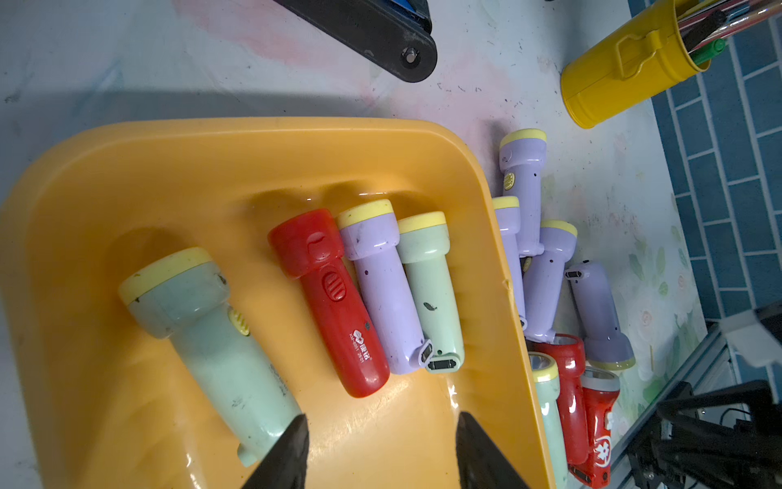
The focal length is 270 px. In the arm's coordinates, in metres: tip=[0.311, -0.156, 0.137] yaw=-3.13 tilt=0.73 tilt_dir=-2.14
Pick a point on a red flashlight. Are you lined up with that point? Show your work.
Red flashlight: pixel (305, 240)
Going straight down, the gripper lands at: (310, 354)
Error right in the image ≈ -0.013 m
Error up in the image ≈ 0.072 m
Image right, in the arm's axes = (cos(yaw), sin(yaw)) = (cos(-3.13), sin(-3.13)) = (-1.000, -0.012)
Image up, in the arm's axes = (-sin(yaw), cos(yaw)) = (0.012, -1.000)
Move = error right × image right + error up × image up = -0.013 × (-1.000, -0.012) + 0.072 × (0.012, -1.000) = (0.014, -0.072) m
New position = tip + move = (0.311, -0.156) + (0.014, -0.072) = (0.325, -0.228) m
Distance to move = √(0.014² + (-0.072)²) = 0.073 m
Lined up (within 0.02 m)? 0.073 ≥ 0.02, so no
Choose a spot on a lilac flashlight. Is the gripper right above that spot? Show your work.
Lilac flashlight: pixel (558, 231)
Going straight down, the gripper lands at: (310, 354)
Error right in the image ≈ 0.248 m
Error up in the image ≈ 0.103 m
Image right, in the arm's axes = (cos(yaw), sin(yaw)) = (cos(-3.13), sin(-3.13)) = (-1.000, -0.012)
Image up, in the arm's axes = (-sin(yaw), cos(yaw)) = (0.012, -1.000)
Move = error right × image right + error up × image up = 0.248 × (-1.000, -0.012) + 0.103 × (0.012, -1.000) = (-0.247, -0.106) m
New position = tip + move = (0.311, -0.156) + (-0.247, -0.106) = (0.064, -0.262) m
Distance to move = √((-0.247)² + (-0.106)²) = 0.269 m
Lined up (within 0.02 m)? 0.269 ≥ 0.02, so no
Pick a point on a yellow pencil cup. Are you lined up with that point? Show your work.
Yellow pencil cup: pixel (639, 62)
Going straight down, the gripper lands at: (310, 354)
Error right in the image ≈ 0.340 m
Error up in the image ≈ 0.284 m
Image right, in the arm's axes = (cos(yaw), sin(yaw)) = (cos(-3.13), sin(-3.13)) = (-1.000, -0.012)
Image up, in the arm's axes = (-sin(yaw), cos(yaw)) = (0.012, -1.000)
Move = error right × image right + error up × image up = 0.340 × (-1.000, -0.012) + 0.284 × (0.012, -1.000) = (-0.337, -0.288) m
New position = tip + move = (0.311, -0.156) + (-0.337, -0.288) = (-0.026, -0.444) m
Distance to move = √((-0.337)² + (-0.288)²) = 0.443 m
Lined up (within 0.02 m)? 0.443 ≥ 0.02, so no
